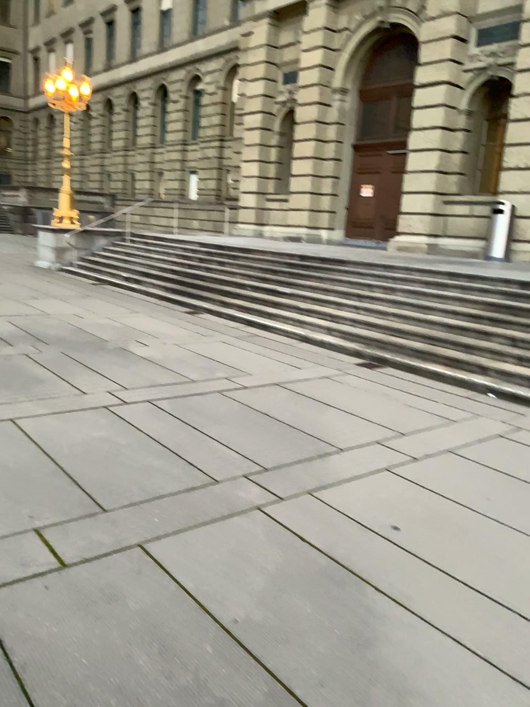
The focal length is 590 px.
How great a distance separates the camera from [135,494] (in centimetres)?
342

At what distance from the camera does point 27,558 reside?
270 cm

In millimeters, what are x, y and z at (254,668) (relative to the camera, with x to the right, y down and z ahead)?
(-36, 1174, 2133)

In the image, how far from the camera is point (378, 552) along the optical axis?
9.91 ft

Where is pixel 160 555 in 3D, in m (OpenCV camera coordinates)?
(-0.50, 1.00, 2.81)

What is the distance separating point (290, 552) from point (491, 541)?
3.86ft

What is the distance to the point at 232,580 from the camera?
2.66 metres

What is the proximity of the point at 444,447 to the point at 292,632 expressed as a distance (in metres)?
2.71

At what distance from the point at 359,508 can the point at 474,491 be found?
919 mm

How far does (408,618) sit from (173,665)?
1018 millimetres

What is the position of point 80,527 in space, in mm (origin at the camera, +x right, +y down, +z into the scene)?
(-942, 931, 3002)

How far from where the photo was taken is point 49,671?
203cm

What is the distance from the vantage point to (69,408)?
4754 mm

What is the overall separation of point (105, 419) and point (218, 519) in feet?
5.77

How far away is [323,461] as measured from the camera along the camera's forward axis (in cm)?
418

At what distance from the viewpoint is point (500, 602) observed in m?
2.69

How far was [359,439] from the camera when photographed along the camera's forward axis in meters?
4.72
